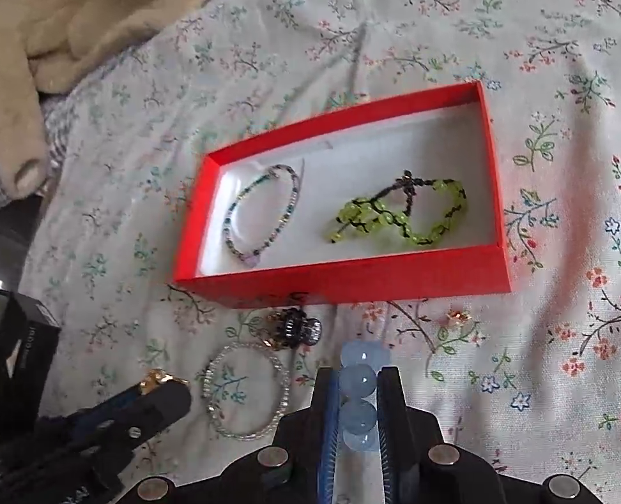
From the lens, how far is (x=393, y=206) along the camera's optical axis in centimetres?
18.3

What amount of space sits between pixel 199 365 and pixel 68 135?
2.068ft

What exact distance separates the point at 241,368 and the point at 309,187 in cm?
12.1

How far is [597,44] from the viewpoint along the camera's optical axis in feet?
0.664

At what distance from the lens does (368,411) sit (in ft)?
0.371

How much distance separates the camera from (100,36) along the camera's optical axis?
674 millimetres

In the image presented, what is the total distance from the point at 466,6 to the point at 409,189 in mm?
264

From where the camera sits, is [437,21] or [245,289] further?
[437,21]

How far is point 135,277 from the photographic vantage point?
0.331 meters

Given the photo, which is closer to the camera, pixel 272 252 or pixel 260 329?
pixel 272 252

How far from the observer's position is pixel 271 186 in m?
0.243

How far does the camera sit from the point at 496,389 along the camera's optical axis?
0.538 feet

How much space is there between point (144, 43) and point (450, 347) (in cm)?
57.2

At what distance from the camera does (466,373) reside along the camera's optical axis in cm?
17.5

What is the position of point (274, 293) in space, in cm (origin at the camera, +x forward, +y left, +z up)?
(21.8, 2.0, -2.3)

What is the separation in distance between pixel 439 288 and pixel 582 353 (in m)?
0.078

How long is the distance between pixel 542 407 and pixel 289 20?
42.5 centimetres

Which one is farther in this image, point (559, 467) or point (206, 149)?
point (206, 149)

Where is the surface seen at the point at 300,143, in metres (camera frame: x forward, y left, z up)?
(0.231, 0.007, 0.065)

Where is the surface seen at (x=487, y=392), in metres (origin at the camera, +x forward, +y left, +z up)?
(0.166, -0.084, -0.067)

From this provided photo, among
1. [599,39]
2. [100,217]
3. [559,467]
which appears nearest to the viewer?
[559,467]

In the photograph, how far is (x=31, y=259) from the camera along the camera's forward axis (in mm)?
496

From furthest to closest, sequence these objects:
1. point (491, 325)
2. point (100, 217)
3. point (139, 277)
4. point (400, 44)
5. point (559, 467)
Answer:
point (100, 217) → point (139, 277) → point (400, 44) → point (491, 325) → point (559, 467)
